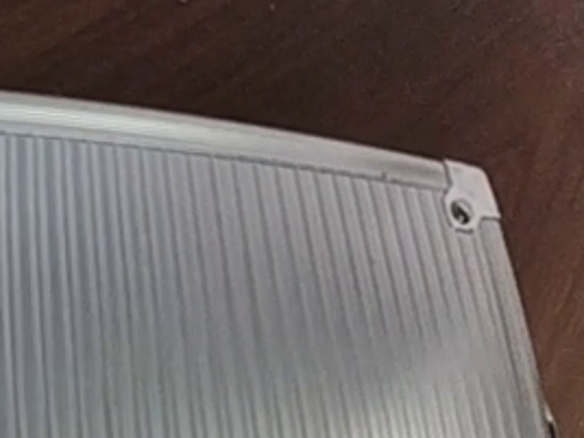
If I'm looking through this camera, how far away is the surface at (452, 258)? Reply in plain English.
Looking through the camera, the surface at (452, 258) is about 16.5 cm away.
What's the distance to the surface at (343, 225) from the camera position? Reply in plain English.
In this image, the depth of the surface at (343, 225) is roughly 15.1 cm.
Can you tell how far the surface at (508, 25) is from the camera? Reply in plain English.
The surface at (508, 25) appears at a camera distance of 37.1 cm.
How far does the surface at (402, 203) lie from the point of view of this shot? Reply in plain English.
The range from the camera to the surface at (402, 203) is 16.5 cm.
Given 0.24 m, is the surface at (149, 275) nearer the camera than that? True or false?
true
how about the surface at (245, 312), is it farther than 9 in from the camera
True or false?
false
